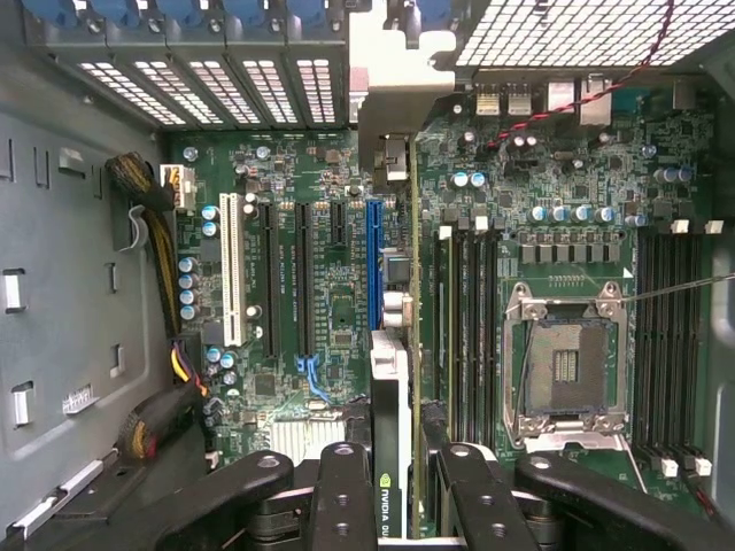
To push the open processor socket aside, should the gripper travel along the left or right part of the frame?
right
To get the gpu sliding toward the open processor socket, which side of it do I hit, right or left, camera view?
left
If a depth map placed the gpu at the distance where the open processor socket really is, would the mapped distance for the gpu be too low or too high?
too high
